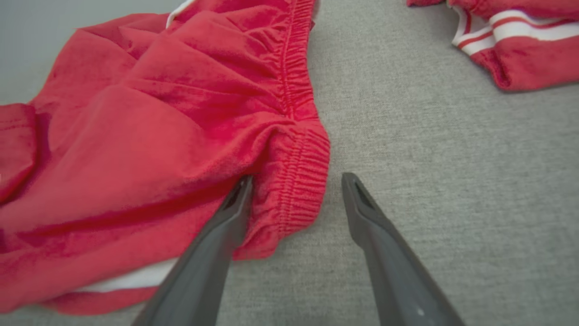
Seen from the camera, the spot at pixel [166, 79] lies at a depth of 11.8 cm.
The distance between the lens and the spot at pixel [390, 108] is 13.0 cm.
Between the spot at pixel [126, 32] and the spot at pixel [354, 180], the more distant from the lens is the spot at pixel [126, 32].
